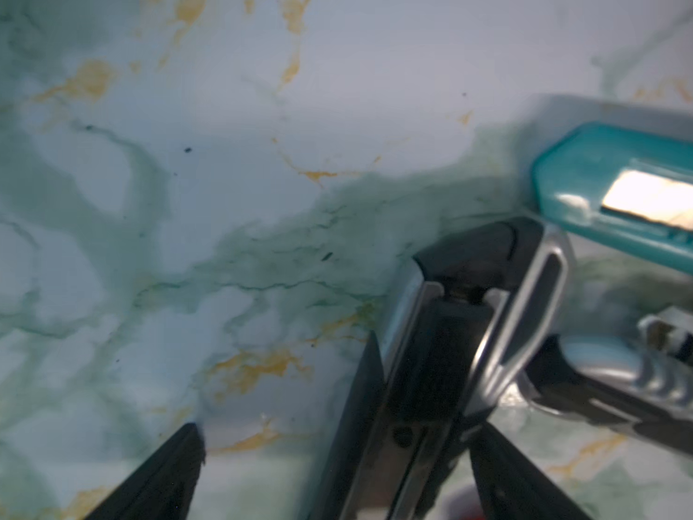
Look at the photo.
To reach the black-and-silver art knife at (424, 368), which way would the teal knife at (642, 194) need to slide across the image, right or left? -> Left
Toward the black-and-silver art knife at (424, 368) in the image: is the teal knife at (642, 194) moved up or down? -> Down
